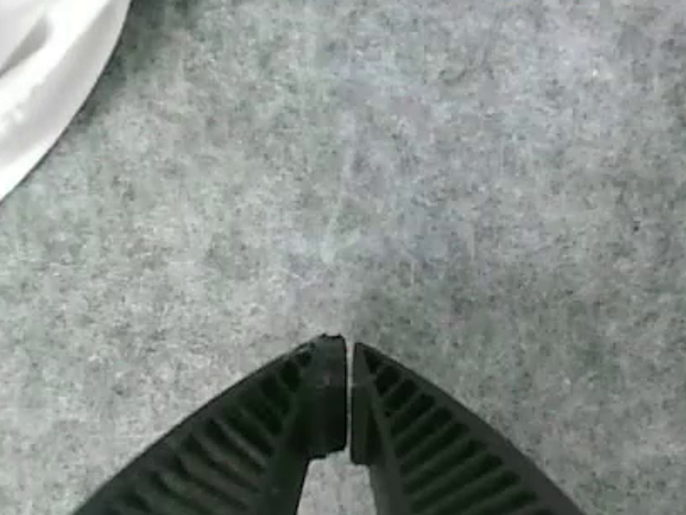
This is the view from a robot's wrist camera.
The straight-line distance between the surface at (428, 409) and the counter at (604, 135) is 6.0 centimeters.
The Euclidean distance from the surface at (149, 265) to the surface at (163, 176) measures 1.7 centimeters.
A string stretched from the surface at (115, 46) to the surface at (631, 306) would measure 10.8 centimeters.
